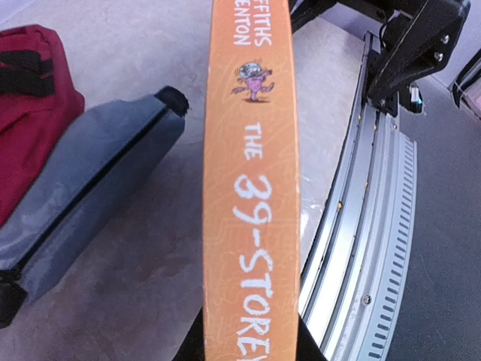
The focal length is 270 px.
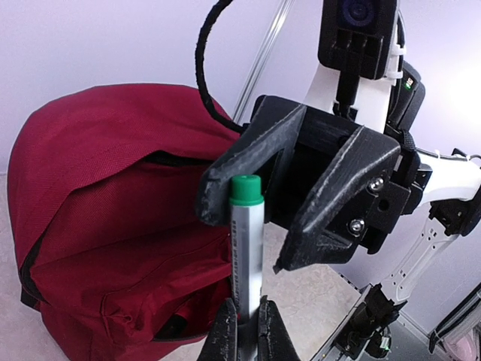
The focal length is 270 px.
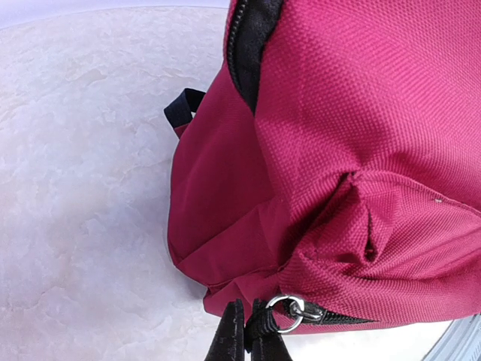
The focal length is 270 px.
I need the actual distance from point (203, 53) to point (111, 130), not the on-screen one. 195 millimeters
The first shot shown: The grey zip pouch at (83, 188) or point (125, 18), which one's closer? the grey zip pouch at (83, 188)
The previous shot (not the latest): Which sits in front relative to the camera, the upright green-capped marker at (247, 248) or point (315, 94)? the upright green-capped marker at (247, 248)
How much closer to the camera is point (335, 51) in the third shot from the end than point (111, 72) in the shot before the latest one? 141 millimeters
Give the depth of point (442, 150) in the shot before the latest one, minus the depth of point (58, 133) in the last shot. 315 millimeters
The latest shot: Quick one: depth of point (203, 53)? 376 millimeters
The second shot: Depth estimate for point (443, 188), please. 259 millimeters
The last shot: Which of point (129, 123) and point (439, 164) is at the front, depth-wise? point (439, 164)
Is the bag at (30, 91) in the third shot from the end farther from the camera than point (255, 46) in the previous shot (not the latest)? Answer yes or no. no
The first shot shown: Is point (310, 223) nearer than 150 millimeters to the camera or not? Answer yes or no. no
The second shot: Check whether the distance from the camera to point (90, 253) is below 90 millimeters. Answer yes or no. no
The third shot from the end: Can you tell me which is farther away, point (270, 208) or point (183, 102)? point (183, 102)
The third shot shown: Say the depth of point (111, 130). 271 millimeters
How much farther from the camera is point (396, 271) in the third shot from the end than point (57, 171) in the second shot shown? 123 millimeters
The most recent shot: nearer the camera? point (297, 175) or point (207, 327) point (297, 175)
